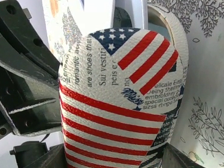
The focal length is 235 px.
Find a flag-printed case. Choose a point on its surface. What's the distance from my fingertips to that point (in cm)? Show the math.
Where the fingertips would meet: at (112, 150), depth ≈ 14.9 cm
Flag-printed case: at (116, 123), depth ≈ 11.0 cm
Ahead = object depth - fingertip depth = 11.0 - 14.9 = -3.9 cm
Right of the fingertips ≈ 0.2 cm
Down from the fingertips ≈ -1.8 cm
Distance = √(ahead² + right² + down²) = √((-3.9)² + 0.2² + (-1.8)²) = 4.3 cm
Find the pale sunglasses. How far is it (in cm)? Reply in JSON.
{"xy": [98, 4], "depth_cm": 12.2}
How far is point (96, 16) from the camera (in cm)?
12.5
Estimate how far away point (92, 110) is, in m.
0.11
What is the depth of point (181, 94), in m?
0.12
